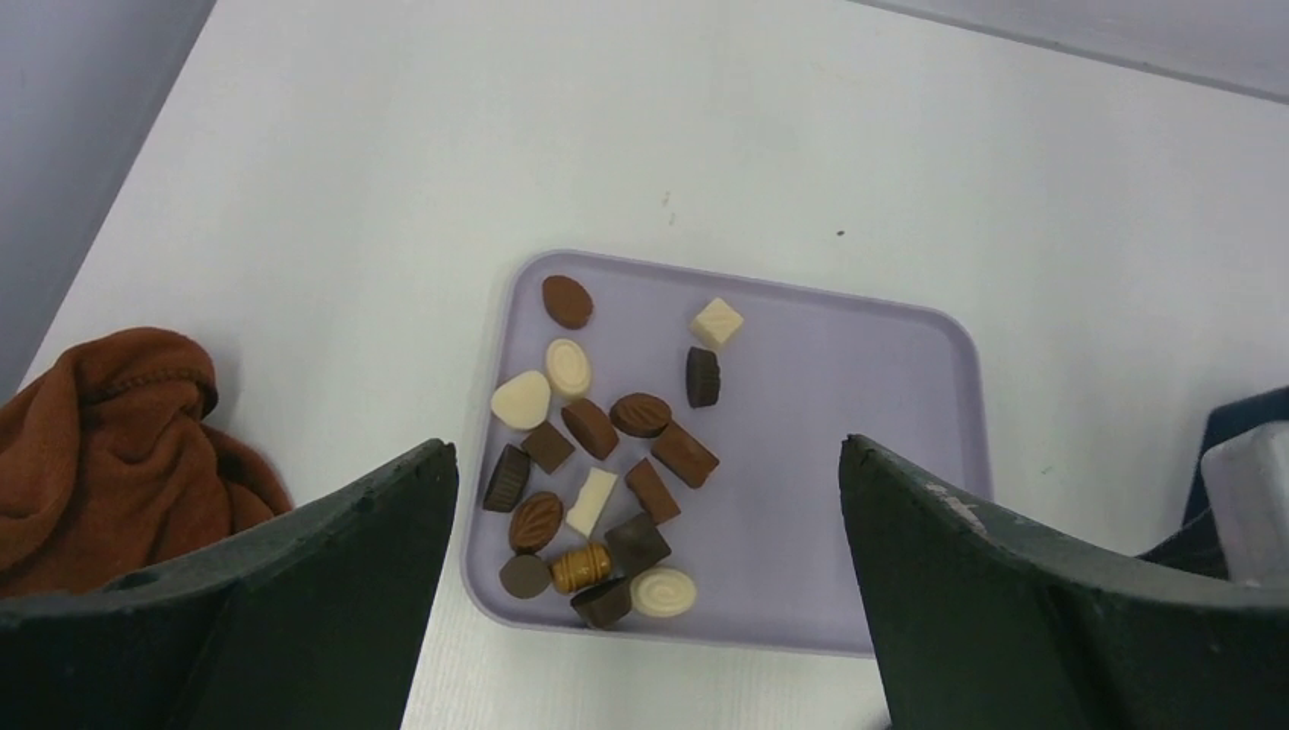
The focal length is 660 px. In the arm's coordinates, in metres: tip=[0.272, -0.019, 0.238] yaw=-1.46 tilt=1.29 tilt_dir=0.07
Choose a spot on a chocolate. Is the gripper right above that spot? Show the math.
Chocolate: at (683, 455)
Where the gripper would land: (588, 563)
Gap right in the picture ≈ 0.051 m
Gap up in the picture ≈ 0.059 m
Picture right, in the arm's axes = (cos(yaw), sin(yaw)) = (cos(-1.46), sin(-1.46)) = (0.111, -0.994)
Picture up, in the arm's axes = (-sin(yaw), cos(yaw)) = (0.994, 0.111)
Move = gap right · picture right + gap up · picture up = 0.051 · (0.111, -0.994) + 0.059 · (0.994, 0.111) = (0.064, -0.044) m
Target = tip + move = (0.272, -0.019) + (0.064, -0.044) = (0.336, -0.063) m
Length of the move = √(0.064² + (-0.044)²) = 0.078 m
Lined up (within 0.02 m)? 0.078 ≥ 0.02, so no
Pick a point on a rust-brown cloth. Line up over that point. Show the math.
Rust-brown cloth: at (131, 485)
Where the gripper would land: (588, 563)
Gap right in the picture ≈ -0.203 m
Gap up in the picture ≈ 0.025 m
Picture right, in the arm's axes = (cos(yaw), sin(yaw)) = (cos(-1.46), sin(-1.46)) = (0.111, -0.994)
Picture up, in the arm's axes = (-sin(yaw), cos(yaw)) = (0.994, 0.111)
Move = gap right · picture right + gap up · picture up = -0.203 · (0.111, -0.994) + 0.025 · (0.994, 0.111) = (0.002, 0.205) m
Target = tip + move = (0.272, -0.019) + (0.002, 0.205) = (0.274, 0.186) m
Length of the move = √(0.002² + 0.205²) = 0.205 m
Lined up before moving (within 0.02 m)? 0.205 ≥ 0.02, so no
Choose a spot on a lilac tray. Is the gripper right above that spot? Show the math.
Lilac tray: at (844, 365)
Where the gripper would land: (588, 563)
Gap right in the picture ≈ 0.161 m
Gap up in the picture ≈ 0.128 m
Picture right, in the arm's axes = (cos(yaw), sin(yaw)) = (cos(-1.46), sin(-1.46)) = (0.111, -0.994)
Picture up, in the arm's axes = (-sin(yaw), cos(yaw)) = (0.994, 0.111)
Move = gap right · picture right + gap up · picture up = 0.161 · (0.111, -0.994) + 0.128 · (0.994, 0.111) = (0.145, -0.146) m
Target = tip + move = (0.272, -0.019) + (0.145, -0.146) = (0.417, -0.165) m
Length of the move = √(0.145² + (-0.146)²) = 0.206 m
Lined up (within 0.02 m)? 0.206 ≥ 0.02, so no
